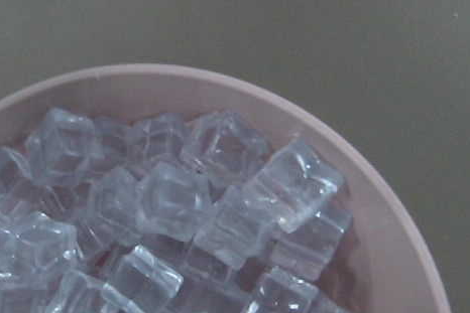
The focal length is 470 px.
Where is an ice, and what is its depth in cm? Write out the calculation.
Location: (295, 184)
Edges: (268, 212), (319, 159)
Size in the image = sqrt((319 - 268)^2 + (212 - 159)^2) = 74 px
Real size ≈ 2.6 cm
Distance = focal length * real size / size in the image = 470 * 2.6 / 74 = 16.5 cm
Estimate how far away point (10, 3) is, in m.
0.272
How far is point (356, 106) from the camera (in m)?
0.245
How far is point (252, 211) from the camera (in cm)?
17.5
